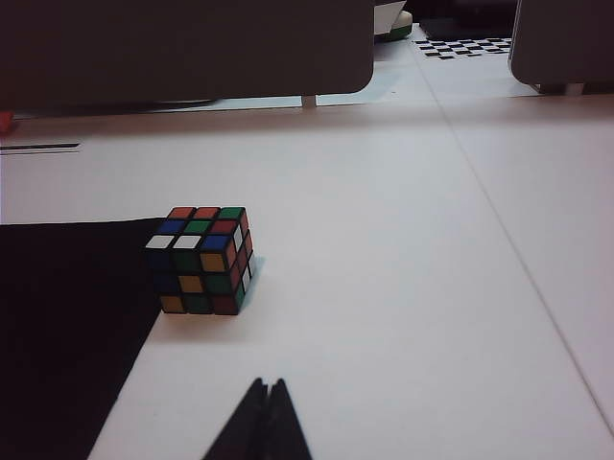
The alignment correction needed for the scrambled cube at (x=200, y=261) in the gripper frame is 69 millimeters to the left and 89 millimeters down.
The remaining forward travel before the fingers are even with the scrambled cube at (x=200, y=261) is 173 millimeters.
